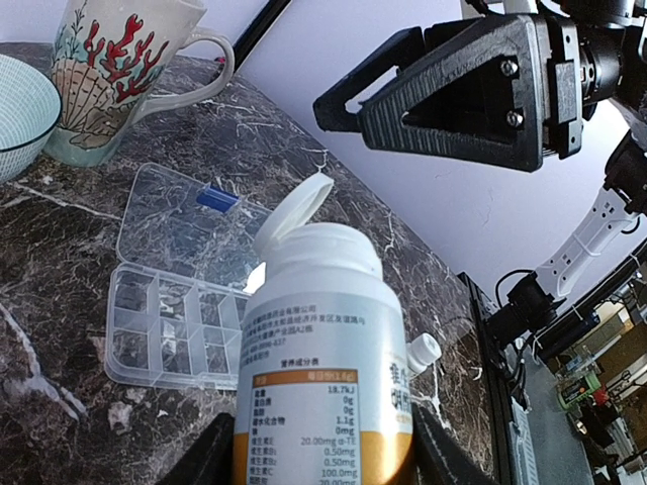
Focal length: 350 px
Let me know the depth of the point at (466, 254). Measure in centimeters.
74.2 centimeters.

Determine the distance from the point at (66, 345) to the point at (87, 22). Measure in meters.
0.175 meters.

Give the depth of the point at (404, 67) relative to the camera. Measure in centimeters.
16.7 centimeters.

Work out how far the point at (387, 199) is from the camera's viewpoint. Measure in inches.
29.2 inches.

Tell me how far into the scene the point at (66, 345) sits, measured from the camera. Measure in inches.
5.3 inches.

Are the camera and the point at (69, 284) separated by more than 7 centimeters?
Yes.

